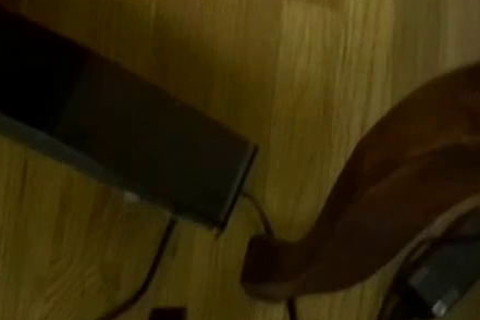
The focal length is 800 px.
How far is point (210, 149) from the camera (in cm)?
55.5
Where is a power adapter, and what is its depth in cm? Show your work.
Position in the image: (440, 277)
Endpoints: (431, 245), (471, 287)
Size in pixels = √((471 − 431)² + (287 − 245)²) = 58 px
True size ≈ 5.2 cm
Depth = focal length × true size ÷ size in pixels = 800 × 5.2 ÷ 58 = 71.7 cm
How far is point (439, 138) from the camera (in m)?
0.325
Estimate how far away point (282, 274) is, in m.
0.572
